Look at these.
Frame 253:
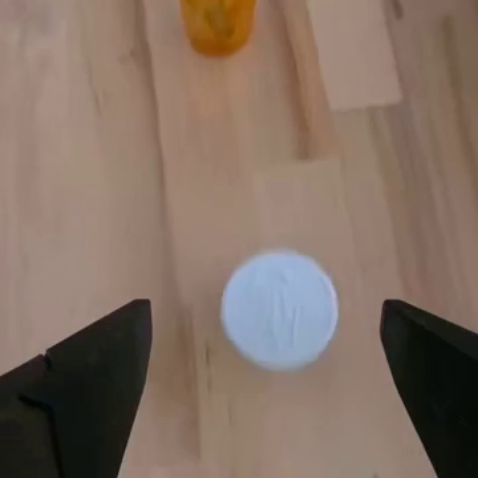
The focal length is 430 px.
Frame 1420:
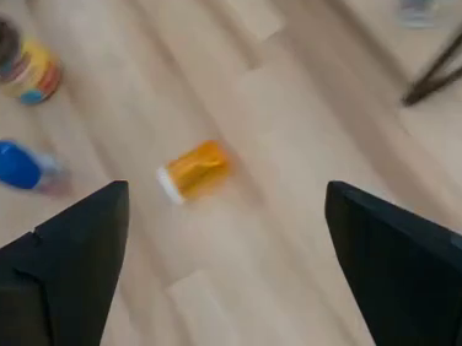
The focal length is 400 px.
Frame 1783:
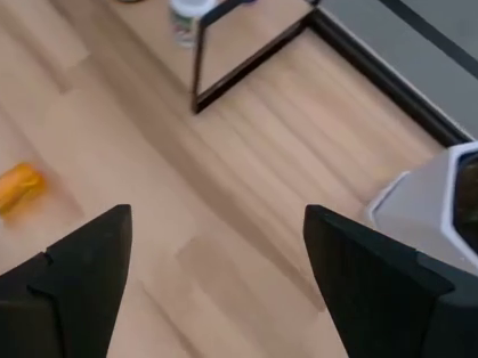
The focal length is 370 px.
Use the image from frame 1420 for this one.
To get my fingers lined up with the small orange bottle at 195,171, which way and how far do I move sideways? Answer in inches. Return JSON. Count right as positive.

{"right_in": -0.4}

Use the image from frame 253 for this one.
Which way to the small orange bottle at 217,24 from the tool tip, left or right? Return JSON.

{"result": "left"}

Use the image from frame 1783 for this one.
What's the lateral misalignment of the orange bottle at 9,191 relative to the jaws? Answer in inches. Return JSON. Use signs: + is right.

{"right_in": -8.0}

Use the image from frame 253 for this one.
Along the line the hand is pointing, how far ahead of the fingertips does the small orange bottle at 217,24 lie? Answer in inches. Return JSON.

{"result_in": 5.6}

